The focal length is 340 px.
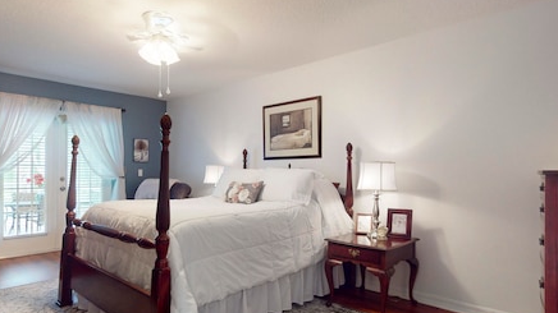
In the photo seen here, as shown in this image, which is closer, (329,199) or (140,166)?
(329,199)

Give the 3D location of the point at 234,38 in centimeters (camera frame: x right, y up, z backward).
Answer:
(-43, 112, -331)

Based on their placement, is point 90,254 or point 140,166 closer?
point 90,254

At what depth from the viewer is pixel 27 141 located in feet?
14.4

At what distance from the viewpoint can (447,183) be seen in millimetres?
3098

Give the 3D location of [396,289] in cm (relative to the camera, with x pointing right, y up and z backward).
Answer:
(109, -126, -330)

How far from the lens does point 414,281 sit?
3.10 metres

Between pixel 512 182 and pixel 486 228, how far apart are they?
409 mm

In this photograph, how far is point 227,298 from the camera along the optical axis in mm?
2349

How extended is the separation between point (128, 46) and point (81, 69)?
45.9 inches

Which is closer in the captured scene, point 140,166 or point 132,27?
point 132,27

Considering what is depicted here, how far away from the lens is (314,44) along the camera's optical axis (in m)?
3.47

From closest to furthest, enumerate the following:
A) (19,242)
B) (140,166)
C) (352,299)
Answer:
(352,299) < (19,242) < (140,166)

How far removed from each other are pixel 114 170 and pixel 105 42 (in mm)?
2452

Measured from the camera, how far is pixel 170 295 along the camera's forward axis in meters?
1.86

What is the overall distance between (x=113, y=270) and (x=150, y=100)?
4058 mm

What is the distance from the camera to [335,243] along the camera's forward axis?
296 centimetres

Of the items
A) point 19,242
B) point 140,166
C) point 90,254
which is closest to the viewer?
point 90,254

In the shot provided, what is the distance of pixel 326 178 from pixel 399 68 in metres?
1.32

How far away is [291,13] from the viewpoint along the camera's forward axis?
2.81 m

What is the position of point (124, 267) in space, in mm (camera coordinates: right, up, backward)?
(-1046, -753, -2222)

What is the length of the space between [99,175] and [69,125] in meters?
0.84

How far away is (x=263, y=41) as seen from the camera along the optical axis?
11.1 feet
